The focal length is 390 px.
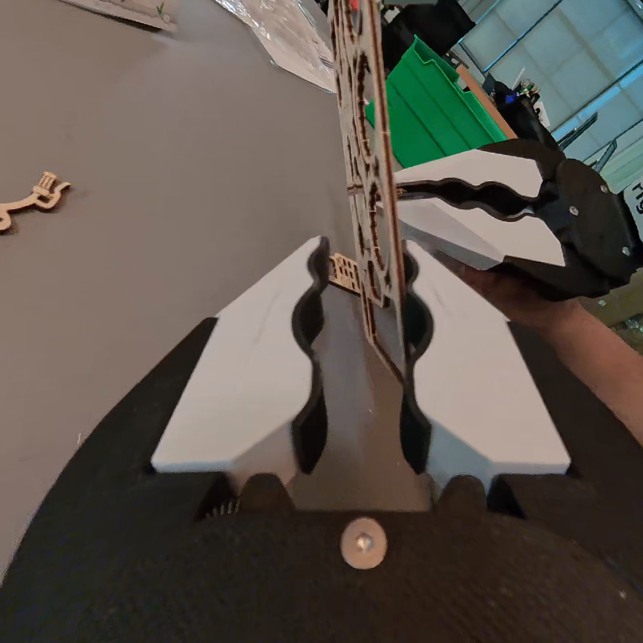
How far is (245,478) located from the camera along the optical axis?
0.069 metres

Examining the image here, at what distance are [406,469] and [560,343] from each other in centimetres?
17.5

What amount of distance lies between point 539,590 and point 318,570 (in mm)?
26

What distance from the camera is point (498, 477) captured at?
0.063 meters

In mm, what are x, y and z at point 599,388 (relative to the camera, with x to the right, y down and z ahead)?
(235, 55, 308)

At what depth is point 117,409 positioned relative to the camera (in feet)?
0.261

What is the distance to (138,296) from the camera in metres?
0.158

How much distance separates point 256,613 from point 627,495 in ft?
0.178

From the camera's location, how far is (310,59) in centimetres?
42.7

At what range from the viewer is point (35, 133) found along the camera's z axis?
0.163 meters

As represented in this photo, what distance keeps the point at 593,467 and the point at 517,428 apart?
1.2cm

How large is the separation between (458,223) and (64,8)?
0.771ft

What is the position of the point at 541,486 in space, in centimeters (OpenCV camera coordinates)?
(3.5, 2.5, 6.0)

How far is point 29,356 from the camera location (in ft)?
0.422

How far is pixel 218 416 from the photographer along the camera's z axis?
0.250 ft

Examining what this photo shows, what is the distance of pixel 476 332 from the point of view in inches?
3.43

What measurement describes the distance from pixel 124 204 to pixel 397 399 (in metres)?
0.169

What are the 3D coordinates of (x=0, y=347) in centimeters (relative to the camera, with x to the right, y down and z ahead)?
(-8.9, 0.6, 12.5)
